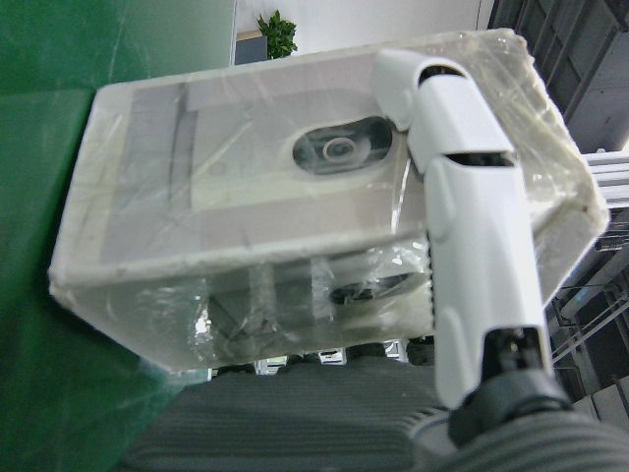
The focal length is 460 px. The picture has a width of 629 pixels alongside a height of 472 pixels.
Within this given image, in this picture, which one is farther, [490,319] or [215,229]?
[215,229]

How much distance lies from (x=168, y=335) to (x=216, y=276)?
0.140 feet

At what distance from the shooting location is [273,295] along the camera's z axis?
0.12 m

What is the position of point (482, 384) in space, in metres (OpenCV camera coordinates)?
(0.027, 0.023, 0.073)

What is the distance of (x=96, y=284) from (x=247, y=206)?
0.04 metres

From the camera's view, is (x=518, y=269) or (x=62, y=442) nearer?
(x=518, y=269)

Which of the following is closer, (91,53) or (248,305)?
(248,305)

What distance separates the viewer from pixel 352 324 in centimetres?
15.1

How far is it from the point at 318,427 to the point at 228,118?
0.289 feet

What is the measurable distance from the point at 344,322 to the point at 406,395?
54 millimetres

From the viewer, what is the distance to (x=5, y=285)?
4.18 inches

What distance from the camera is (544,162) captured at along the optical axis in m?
0.12

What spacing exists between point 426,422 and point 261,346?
0.292ft

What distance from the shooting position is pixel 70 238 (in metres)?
0.11

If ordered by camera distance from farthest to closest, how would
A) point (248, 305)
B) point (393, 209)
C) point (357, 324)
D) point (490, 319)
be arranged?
point (357, 324) > point (248, 305) > point (393, 209) > point (490, 319)

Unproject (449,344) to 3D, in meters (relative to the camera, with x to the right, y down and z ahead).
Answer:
(0.023, 0.018, 0.079)

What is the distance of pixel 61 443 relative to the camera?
12.3cm

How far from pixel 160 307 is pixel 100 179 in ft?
0.12

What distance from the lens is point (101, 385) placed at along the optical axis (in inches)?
5.77

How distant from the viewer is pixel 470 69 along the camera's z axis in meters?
0.13

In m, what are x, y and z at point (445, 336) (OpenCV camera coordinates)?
(0.023, 0.017, 0.080)

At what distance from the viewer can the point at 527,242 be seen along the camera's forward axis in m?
0.08

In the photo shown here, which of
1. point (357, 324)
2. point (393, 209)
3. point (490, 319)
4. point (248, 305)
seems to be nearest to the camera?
point (490, 319)
